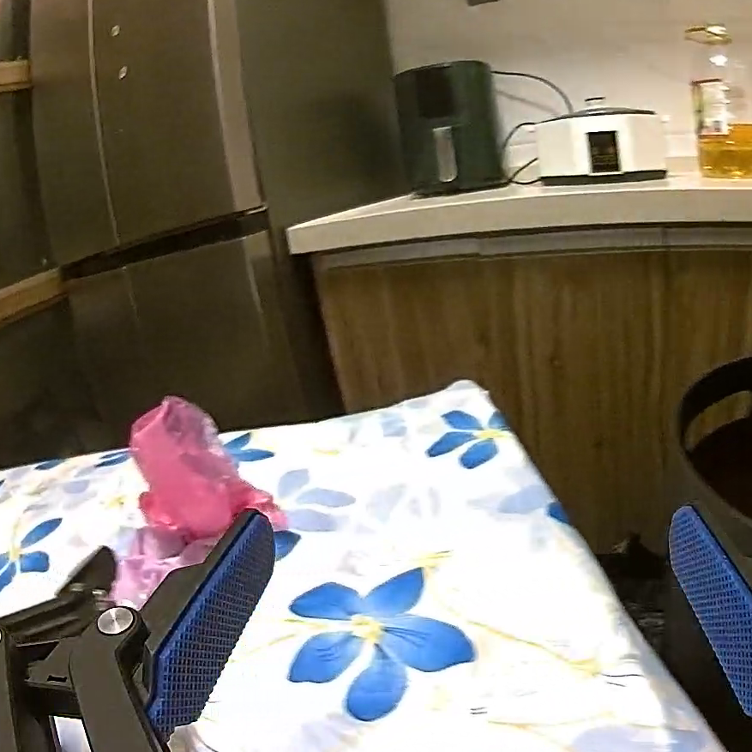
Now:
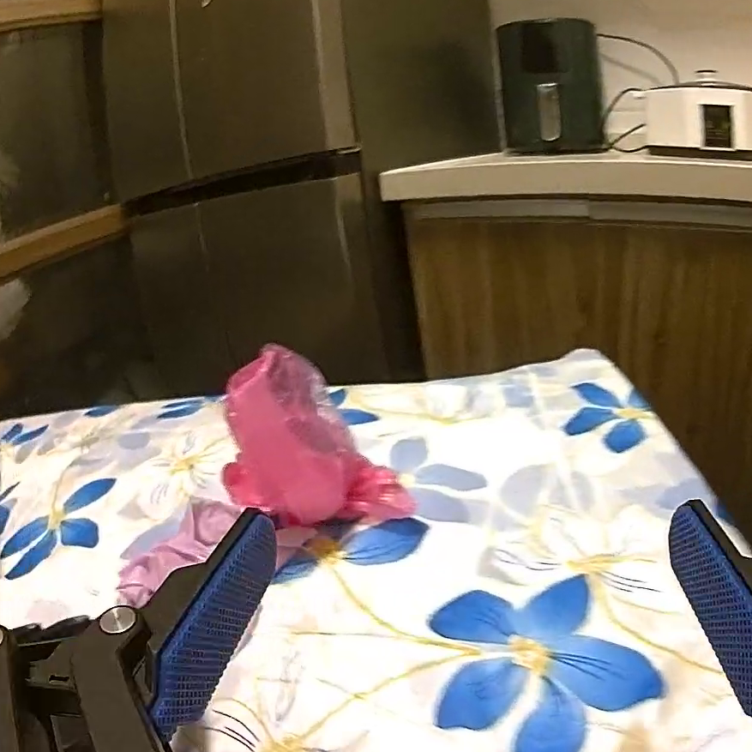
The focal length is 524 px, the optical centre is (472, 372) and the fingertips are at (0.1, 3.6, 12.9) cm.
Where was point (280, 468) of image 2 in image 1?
[178, 494]
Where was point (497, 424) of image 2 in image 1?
[372, 452]
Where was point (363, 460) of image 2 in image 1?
[246, 485]
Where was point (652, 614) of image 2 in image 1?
[474, 597]
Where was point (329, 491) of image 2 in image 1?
[218, 511]
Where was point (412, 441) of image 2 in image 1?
[298, 471]
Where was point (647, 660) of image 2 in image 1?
[463, 633]
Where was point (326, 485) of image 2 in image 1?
[215, 506]
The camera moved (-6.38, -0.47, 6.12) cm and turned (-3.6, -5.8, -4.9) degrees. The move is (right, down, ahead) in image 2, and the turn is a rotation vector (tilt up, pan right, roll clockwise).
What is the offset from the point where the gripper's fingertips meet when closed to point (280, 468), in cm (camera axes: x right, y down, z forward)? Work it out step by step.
Same point in image 1: (178, 494)
Lens distortion: too large to triangulate
Estimated depth ≈ 23.7 cm
Right of the camera ≈ -9.3 cm
Down from the camera ≈ 4.6 cm
From the fingertips = (right, down, depth) - fingertips = (-9.3, 4.6, 23.7) - (0.1, 3.6, 12.9) = (-9.4, 1.0, 10.8) cm
Would the fingertips close on that exact spot? no
